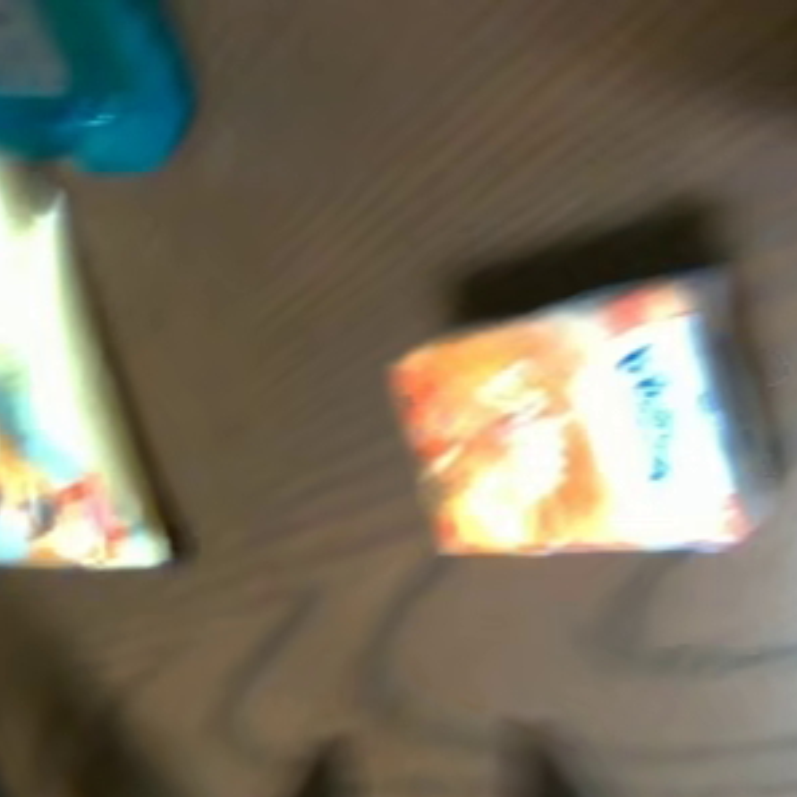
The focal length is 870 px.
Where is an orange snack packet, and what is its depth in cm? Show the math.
Position in the image: (572, 411)
Endpoints: (425, 478), (749, 399)
Apparent span = sqrt((749 - 425)^2 + (478 - 399)^2) = 333 px
Physical span: about 7.4 cm
Depth = focal length * physical span / apparent span = 870 * 7.4 / 333 = 19.3 cm
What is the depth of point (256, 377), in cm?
28.0
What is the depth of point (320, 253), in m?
0.248
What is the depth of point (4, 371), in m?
0.311
